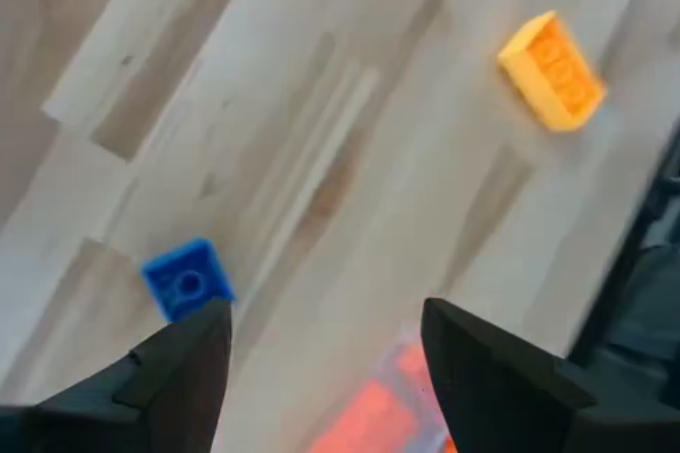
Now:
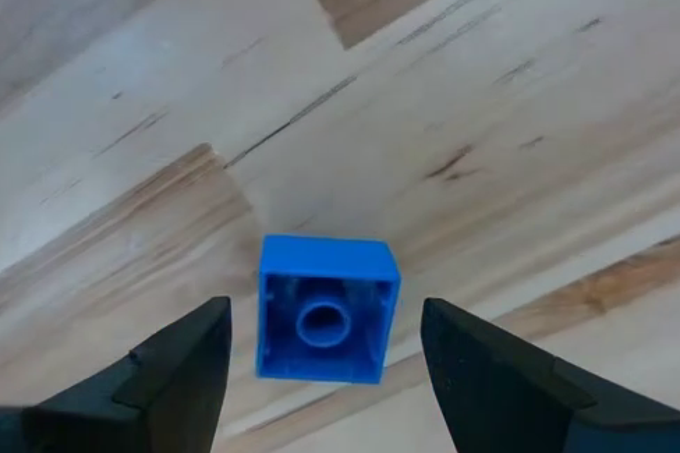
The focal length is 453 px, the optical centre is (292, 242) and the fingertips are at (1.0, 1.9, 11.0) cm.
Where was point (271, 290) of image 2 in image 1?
[155, 282]
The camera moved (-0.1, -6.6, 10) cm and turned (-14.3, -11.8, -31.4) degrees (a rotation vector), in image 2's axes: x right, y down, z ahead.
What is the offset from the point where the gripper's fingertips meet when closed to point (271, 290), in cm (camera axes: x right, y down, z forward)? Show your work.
Match in image 1: (155, 282)
Lens distortion: small
Without the rotation = (155, 282) rotated by (14.3, 11.8, 31.4) degrees = (276, 122)
Parallax in y = 122 − 290 = -168 px
Pixels from centre = 122 − 242 = -120 px
Depth = (focal length × move down − pixels from centre × move ahead) ÷ parallax = (453 × (-6.6) − (-120) × 10) ÷ (-168) = (-2989.8 − (-1200)) ÷ (-168) = -1789.8 ÷ (-168) = 10.7 cm
Right of the camera = (x − centre x) × depth ÷ focal length = (271 − 292) × 10.7 ÷ 453 = -0.5 cm
Down from the camera = (y − centre y) × depth ÷ focal length = (290 − 242) × 10.7 ÷ 453 = 1.1 cm
From the fingertips = (right, down, depth) − fingertips = (-0.5, 1.1, 10.7) − (1.0, 1.9, 11.0) = (-1.5, -0.8, -0.3) cm
Between the fingers? yes
